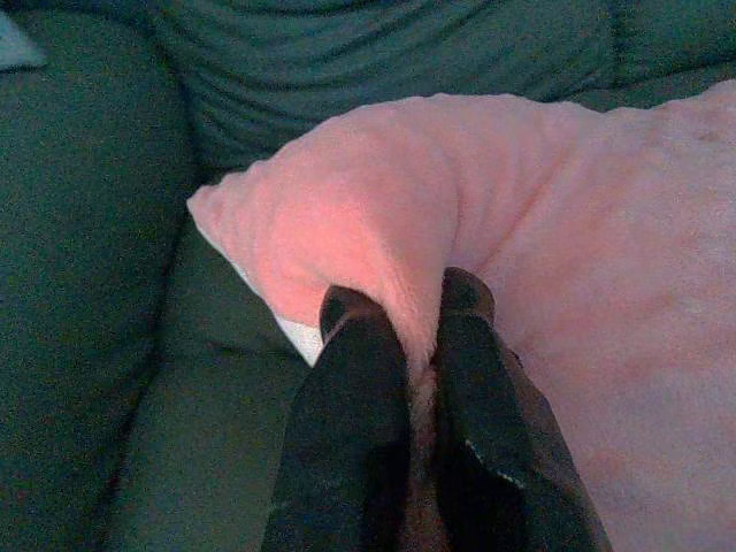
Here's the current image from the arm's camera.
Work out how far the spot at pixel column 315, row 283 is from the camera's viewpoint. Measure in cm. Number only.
9.9
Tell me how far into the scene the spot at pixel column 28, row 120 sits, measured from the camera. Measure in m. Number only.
0.292
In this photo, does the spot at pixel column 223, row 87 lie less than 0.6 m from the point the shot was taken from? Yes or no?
yes
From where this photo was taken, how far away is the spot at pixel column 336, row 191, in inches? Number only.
3.8
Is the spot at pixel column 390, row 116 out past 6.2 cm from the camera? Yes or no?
yes
